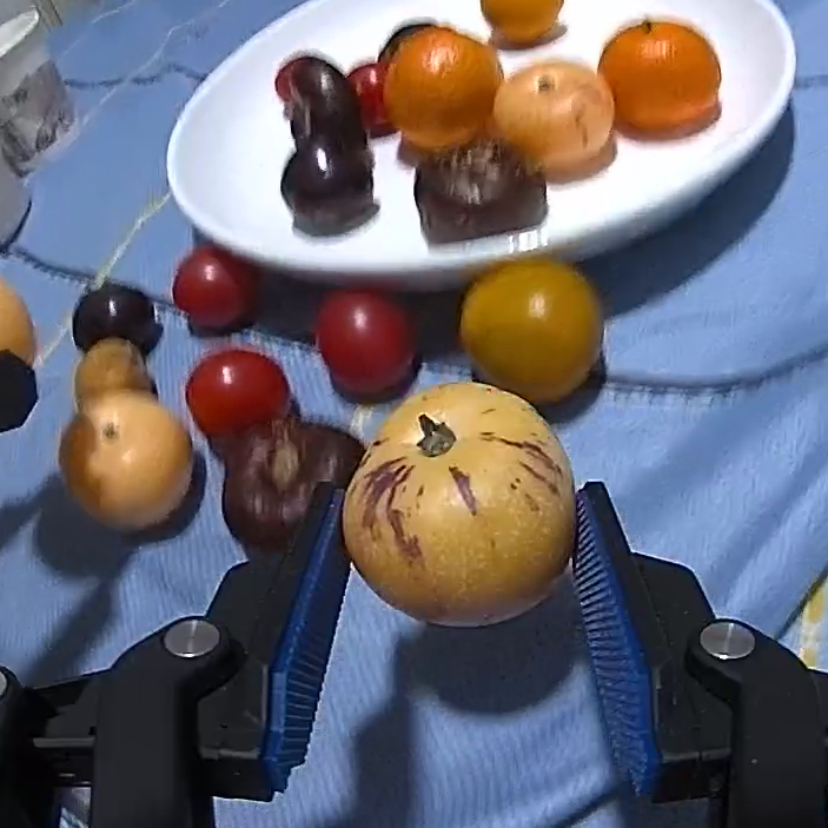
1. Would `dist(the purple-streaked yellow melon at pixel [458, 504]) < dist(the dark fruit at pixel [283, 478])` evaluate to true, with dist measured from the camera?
yes
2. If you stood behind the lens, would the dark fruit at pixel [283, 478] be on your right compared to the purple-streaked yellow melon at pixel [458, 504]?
no
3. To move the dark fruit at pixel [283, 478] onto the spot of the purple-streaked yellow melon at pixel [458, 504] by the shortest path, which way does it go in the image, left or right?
right
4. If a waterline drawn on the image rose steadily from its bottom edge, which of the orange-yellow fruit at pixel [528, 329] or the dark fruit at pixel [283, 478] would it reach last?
the orange-yellow fruit
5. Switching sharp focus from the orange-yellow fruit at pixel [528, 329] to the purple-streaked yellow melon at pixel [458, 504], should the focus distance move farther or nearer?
nearer
